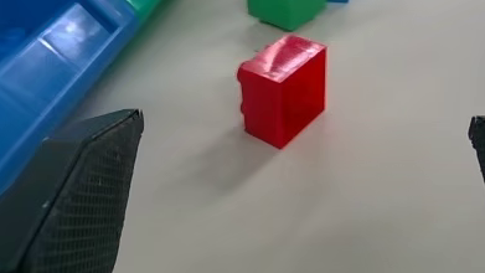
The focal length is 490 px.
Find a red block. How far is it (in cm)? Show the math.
Location: (282, 83)
Edge pixels: (281, 39), (281, 147)
Size in pixels = 147 - 39 = 108 px
Physical size ≈ 4.3 cm
Distance = focal length × physical size / size in pixels = 490 × 4.3 / 108 = 19.5 cm
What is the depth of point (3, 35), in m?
0.228
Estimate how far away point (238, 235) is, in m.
0.160
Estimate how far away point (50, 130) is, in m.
0.168
